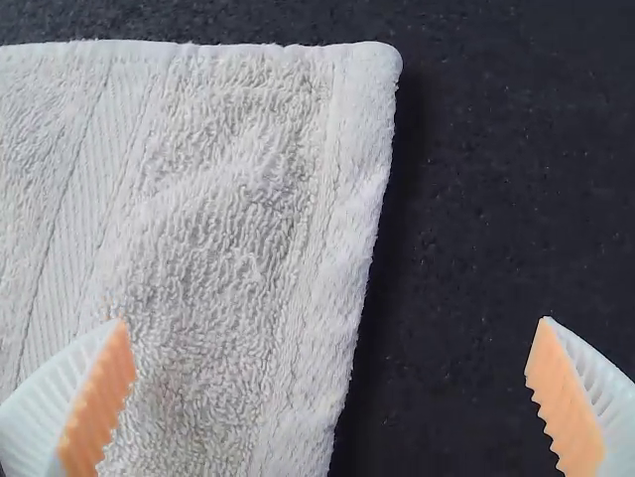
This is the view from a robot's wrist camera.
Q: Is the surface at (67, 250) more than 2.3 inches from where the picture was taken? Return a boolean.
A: true
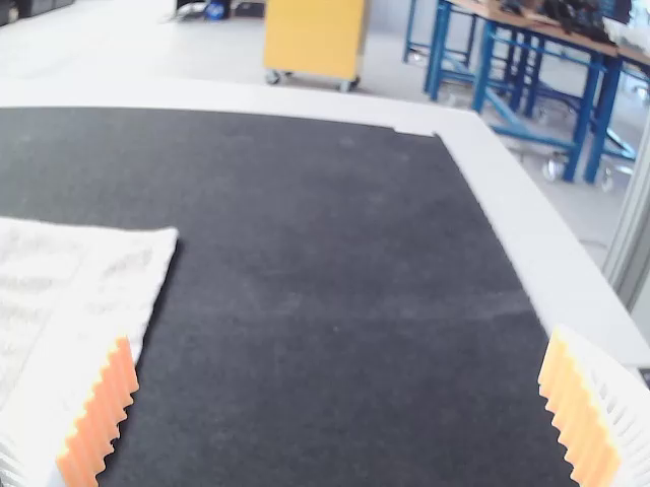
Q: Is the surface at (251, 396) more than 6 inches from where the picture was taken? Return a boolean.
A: true
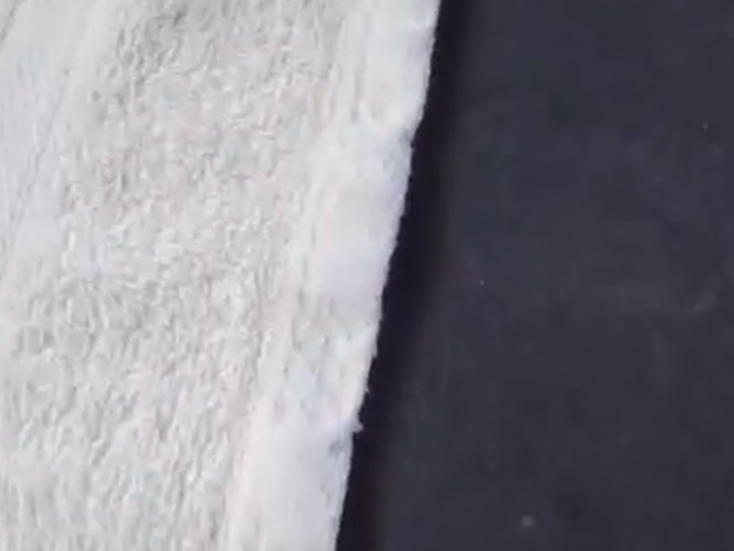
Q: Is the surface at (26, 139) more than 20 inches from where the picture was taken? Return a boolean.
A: false
